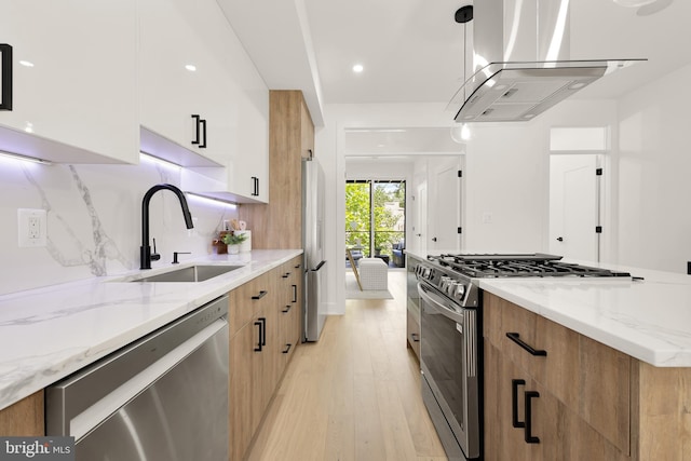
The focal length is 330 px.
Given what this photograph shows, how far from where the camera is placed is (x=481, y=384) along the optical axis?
137 centimetres

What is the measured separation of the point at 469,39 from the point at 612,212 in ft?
10.3

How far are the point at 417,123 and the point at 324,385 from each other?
3.32m

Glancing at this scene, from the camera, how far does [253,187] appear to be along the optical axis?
2.60 m

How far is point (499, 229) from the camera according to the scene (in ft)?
13.9

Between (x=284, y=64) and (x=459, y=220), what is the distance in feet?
9.76

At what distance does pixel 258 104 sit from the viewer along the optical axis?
9.13 ft

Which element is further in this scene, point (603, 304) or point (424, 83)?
point (424, 83)

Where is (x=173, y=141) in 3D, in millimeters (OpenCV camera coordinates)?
(-759, -390, 1436)

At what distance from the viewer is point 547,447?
924 millimetres

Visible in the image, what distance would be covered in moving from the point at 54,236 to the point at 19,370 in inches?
37.8

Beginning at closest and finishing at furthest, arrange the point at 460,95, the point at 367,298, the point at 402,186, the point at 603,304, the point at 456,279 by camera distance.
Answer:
the point at 603,304 → the point at 456,279 → the point at 460,95 → the point at 367,298 → the point at 402,186

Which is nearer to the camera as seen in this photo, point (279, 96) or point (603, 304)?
point (603, 304)

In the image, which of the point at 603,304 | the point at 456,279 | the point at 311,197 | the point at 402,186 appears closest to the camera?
the point at 603,304

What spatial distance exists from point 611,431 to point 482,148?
406cm

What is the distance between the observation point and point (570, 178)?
16.1 feet

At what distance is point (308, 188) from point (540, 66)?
6.80ft

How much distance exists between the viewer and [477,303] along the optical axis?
1.35m

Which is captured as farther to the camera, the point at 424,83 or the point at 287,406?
the point at 424,83

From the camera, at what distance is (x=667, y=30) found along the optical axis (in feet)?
9.17

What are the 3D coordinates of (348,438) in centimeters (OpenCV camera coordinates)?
(1, 110, 171)

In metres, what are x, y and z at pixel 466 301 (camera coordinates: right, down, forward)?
(0.50, 0.30, 1.35)

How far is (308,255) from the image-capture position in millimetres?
3133
